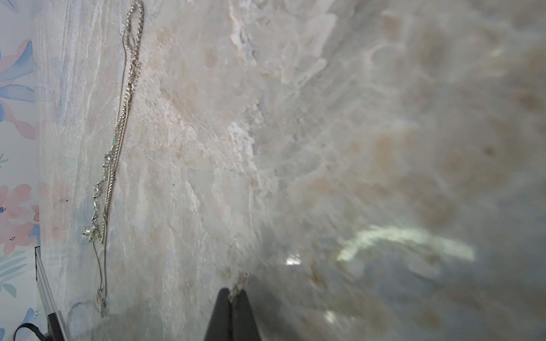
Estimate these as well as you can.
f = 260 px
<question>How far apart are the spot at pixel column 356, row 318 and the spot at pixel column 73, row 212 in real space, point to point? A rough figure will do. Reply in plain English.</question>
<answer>Taking depth into account, the spot at pixel column 356, row 318 and the spot at pixel column 73, row 212 are 32 centimetres apart.</answer>
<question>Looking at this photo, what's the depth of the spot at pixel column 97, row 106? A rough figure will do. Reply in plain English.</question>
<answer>The estimated depth of the spot at pixel column 97, row 106 from the camera is 19 centimetres.</answer>
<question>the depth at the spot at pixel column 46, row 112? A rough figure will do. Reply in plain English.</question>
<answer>The spot at pixel column 46, row 112 is at a depth of 34 centimetres.</answer>
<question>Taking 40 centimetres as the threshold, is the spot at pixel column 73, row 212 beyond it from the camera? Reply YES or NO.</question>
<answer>NO.</answer>
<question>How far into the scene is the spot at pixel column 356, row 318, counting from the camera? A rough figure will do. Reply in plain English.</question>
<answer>Relative to the camera, the spot at pixel column 356, row 318 sits at a depth of 8 centimetres.</answer>
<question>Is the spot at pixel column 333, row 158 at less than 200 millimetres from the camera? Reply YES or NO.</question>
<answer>YES.</answer>
